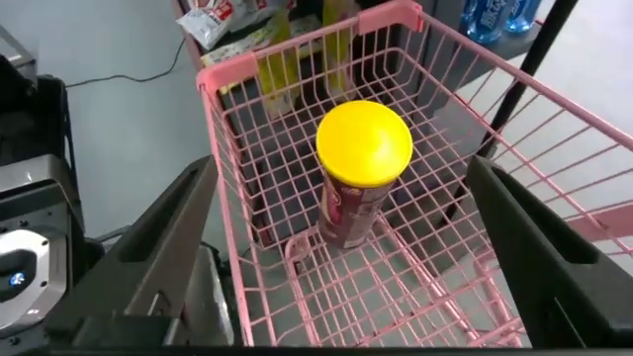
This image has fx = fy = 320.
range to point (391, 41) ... 50 centimeters
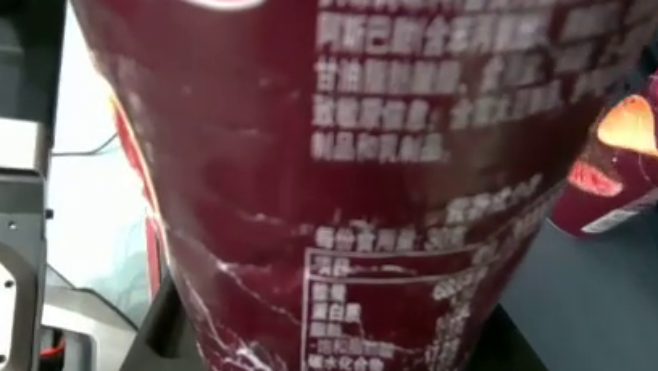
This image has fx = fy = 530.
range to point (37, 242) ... 42 centimeters
